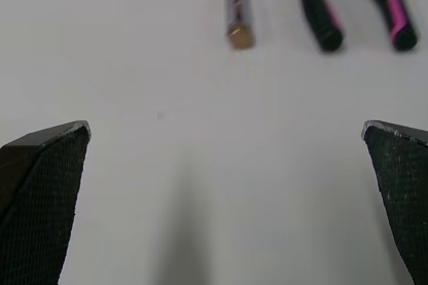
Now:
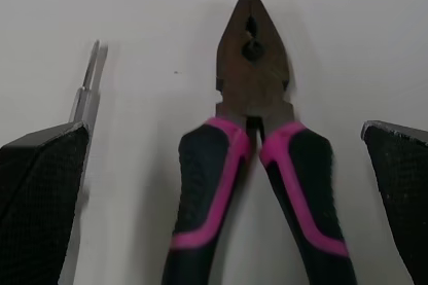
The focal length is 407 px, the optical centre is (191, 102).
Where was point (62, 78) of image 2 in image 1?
out of view
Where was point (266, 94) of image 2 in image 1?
out of view
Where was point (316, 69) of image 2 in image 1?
out of view
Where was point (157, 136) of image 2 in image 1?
out of view
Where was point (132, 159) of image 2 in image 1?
out of view
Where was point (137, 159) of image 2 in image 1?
out of view
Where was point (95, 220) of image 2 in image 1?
out of view
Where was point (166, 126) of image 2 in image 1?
out of view
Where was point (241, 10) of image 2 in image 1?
out of view
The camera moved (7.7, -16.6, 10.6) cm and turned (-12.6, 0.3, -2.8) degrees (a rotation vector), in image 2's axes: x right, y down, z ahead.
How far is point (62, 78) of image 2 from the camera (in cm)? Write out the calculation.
Match in image 1: out of view, so can't triangulate
Depth by eye ≈ 15.5 cm
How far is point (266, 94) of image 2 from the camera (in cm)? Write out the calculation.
Match in image 1: out of view, so can't triangulate
Depth by eye ≈ 14.0 cm
